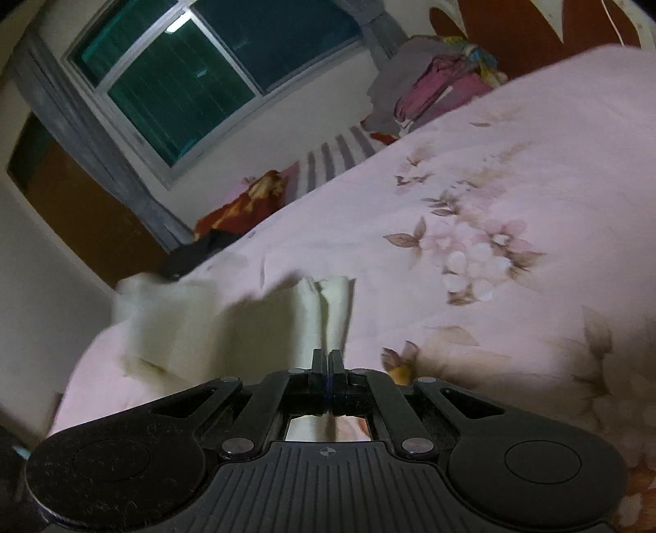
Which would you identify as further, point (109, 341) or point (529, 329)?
point (109, 341)

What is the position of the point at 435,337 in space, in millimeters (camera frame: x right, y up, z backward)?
(78, -40, -208)

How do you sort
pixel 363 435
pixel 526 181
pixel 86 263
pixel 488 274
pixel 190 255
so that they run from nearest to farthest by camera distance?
pixel 363 435 < pixel 488 274 < pixel 526 181 < pixel 190 255 < pixel 86 263

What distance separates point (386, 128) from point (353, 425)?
136.8 centimetres

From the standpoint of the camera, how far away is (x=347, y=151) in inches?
54.95

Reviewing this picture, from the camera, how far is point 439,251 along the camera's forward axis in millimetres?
258

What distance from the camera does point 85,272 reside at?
2126mm

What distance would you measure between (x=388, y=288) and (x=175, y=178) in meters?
2.038

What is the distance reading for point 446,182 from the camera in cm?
31.3

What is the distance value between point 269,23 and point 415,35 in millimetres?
848

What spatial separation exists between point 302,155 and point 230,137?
18.88 inches

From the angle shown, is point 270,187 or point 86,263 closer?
point 270,187

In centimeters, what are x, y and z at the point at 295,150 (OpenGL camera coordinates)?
(-19.9, 83.0, -178.5)

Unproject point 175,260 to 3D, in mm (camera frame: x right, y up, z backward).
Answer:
(-674, 100, -1237)

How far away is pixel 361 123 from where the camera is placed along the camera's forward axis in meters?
1.593

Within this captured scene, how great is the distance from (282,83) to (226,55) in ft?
1.363

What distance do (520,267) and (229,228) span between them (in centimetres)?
123.1

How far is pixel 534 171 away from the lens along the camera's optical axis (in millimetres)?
240

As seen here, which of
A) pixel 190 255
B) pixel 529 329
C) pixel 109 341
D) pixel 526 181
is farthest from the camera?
pixel 190 255

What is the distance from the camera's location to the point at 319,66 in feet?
4.843

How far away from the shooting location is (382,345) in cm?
23.0

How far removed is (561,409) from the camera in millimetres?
120
